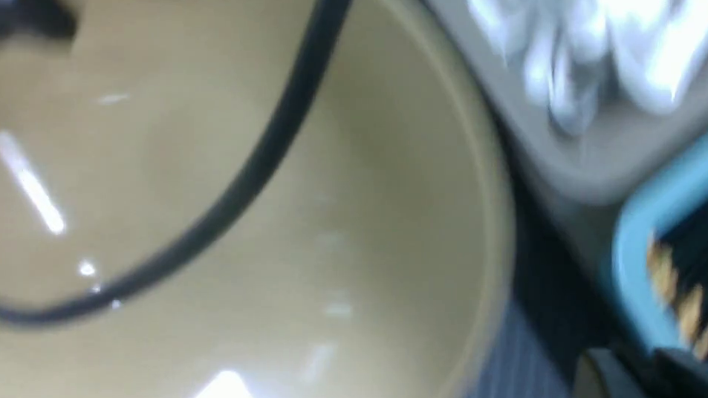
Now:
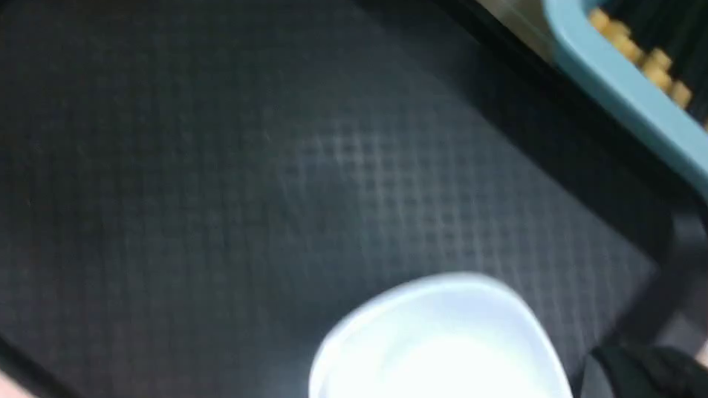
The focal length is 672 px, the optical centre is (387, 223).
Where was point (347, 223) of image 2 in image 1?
hidden
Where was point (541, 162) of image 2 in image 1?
[560, 369]
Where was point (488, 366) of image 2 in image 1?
out of view
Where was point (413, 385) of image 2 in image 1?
out of view
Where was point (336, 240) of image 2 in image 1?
hidden
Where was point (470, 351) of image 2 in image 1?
out of view
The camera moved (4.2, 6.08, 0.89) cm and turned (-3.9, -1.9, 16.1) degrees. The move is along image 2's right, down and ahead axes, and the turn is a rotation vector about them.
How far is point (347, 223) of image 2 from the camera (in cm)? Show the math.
In image 1: hidden, so can't triangulate
Depth by eye ≈ 36.8 cm
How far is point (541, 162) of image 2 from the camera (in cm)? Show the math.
In image 1: (560, 369)
Lens distortion: small
Without the rotation = (560, 369) rotated by (3.9, 1.9, -16.1) degrees = (609, 267)
Disparity in y = 267 - 162 = 105 px
Pixels from centre = 267 - 223 = 44 px
Depth = (focal length · move down - pixels from centre · move ahead) / disparity = (672 · 6.08 - 44 · 0.89) / 105 = (4085.76 - 39.16) / 105 = 4046.6 / 105 = 38.5 cm
